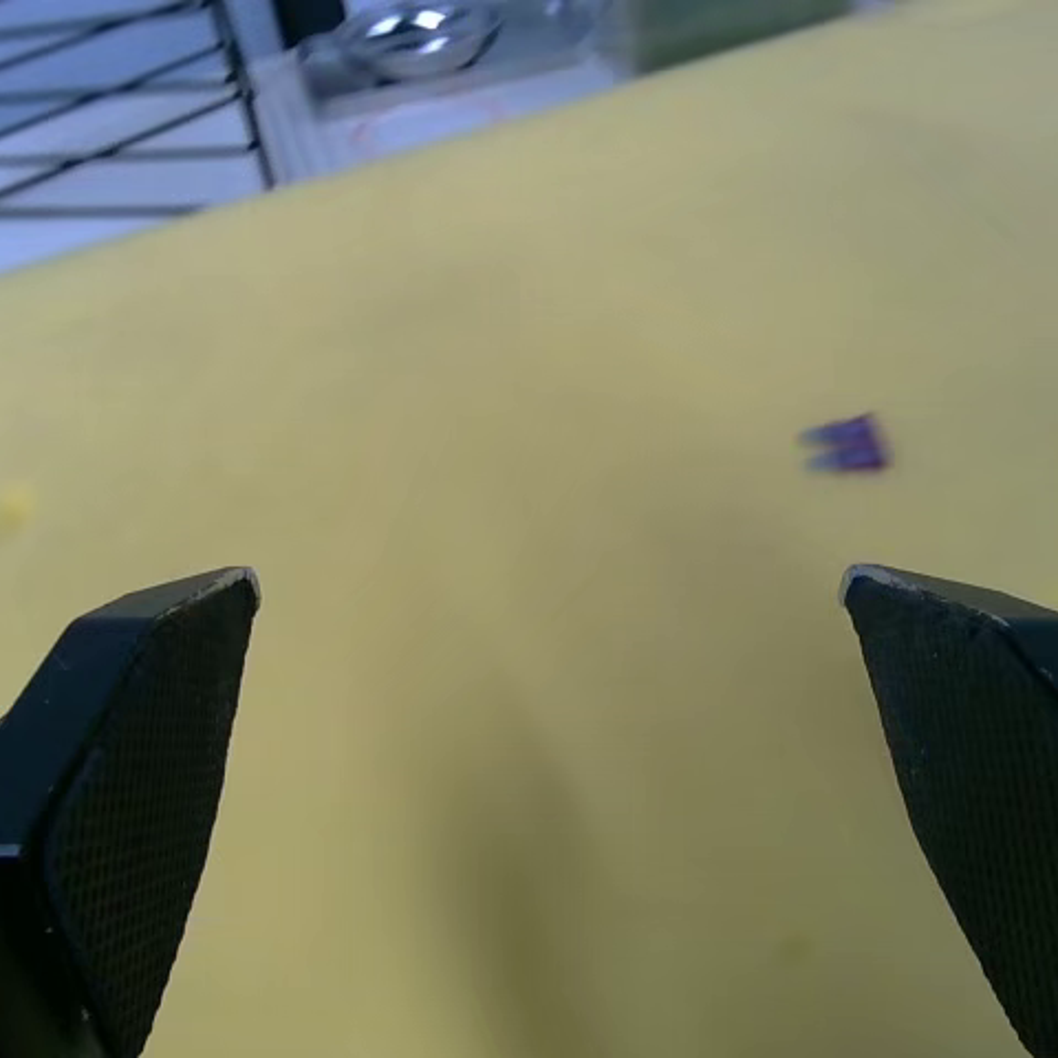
[request] At what distance from the camera does the purple fuse appear (cm)? Leave out the unit.
[reply] 23.1
[request] What's the minimum gripper opening that fits around the purple fuse (cm)? Leave out the unit.
[reply] 2.1
